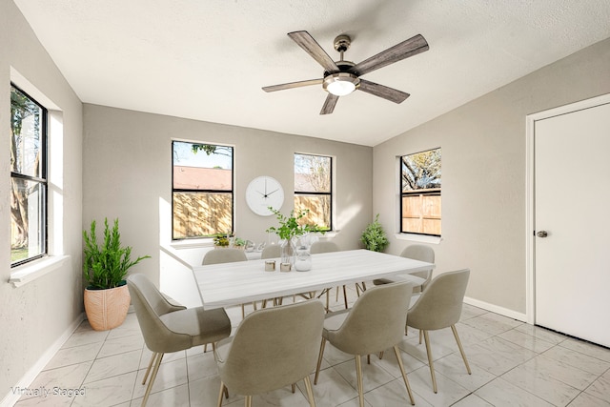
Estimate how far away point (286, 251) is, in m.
2.22
